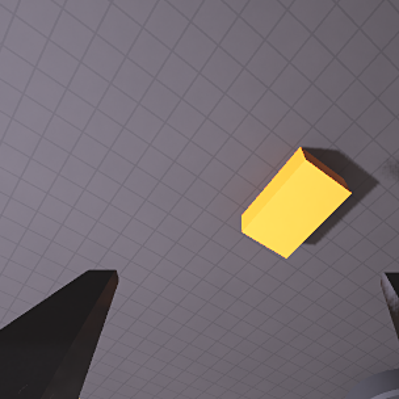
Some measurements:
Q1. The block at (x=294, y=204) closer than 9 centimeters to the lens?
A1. No.

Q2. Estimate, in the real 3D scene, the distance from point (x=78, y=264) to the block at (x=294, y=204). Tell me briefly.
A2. 14.1 centimeters or so.

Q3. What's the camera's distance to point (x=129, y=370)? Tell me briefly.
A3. 28.7 centimeters, roughly.

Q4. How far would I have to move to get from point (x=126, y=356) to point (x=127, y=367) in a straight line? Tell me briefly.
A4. roughly 1.3 centimeters

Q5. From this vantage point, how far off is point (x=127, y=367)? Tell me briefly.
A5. The depth is 28.5 centimeters.

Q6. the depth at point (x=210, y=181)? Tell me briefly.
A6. Maybe 19.8 centimeters.

